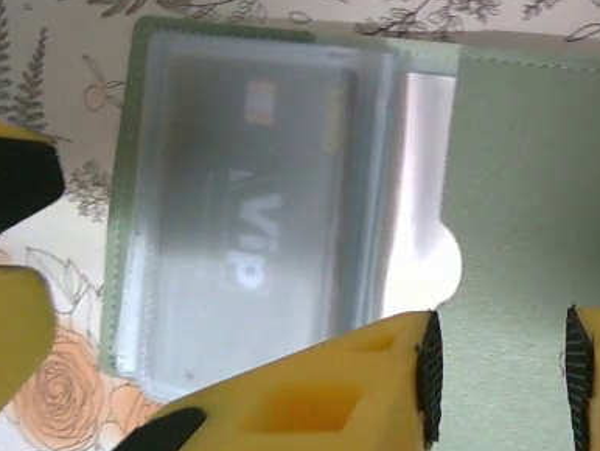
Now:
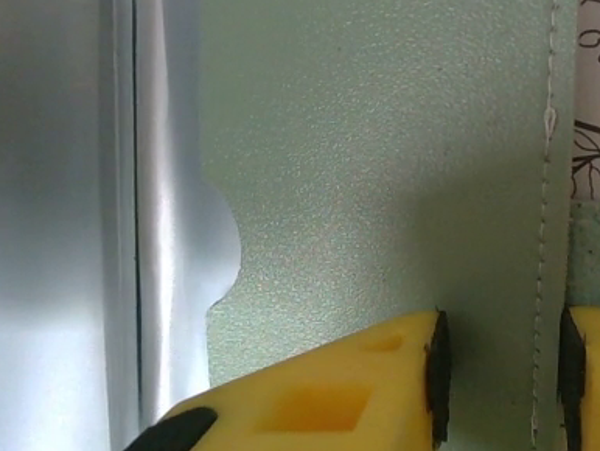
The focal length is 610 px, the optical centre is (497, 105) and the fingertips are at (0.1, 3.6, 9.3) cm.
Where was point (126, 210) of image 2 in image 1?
[374, 237]
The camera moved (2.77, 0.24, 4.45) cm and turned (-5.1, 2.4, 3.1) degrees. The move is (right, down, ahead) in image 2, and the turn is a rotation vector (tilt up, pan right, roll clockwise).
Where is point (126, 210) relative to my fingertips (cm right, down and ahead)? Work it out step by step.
Same point in image 1: (374, 237)
Lens distortion: small
Without the rotation = (374, 237) rotated by (5.1, -2.4, -3.1) degrees = (355, 189)
Shift in x = 355 - 126 = 229 px
Pixels from centre = 355 - 497 = -142 px
Depth = (focal length * move right - pixels from centre * move ahead) / shift = (610 * 2.77 - (-142) * 4.45) / 229 = (1689.7 - (-631.9)) / 229 = 2321.6 / 229 = 10.1 cm
Right of the camera = (x - centre x) * depth / focal length = (126 - 497) * 10.1 / 610 = -6.1 cm
Down from the camera = (y - centre y) * depth / focal length = (210 - 105) * 10.1 / 610 = 1.7 cm
Offset = (right, down, depth) - fingertips = (-6.1, 1.7, 10.1) - (0.1, 3.6, 9.3) = (-6.2, -1.9, 0.8) cm
Would closing now pinch that exact spot? no
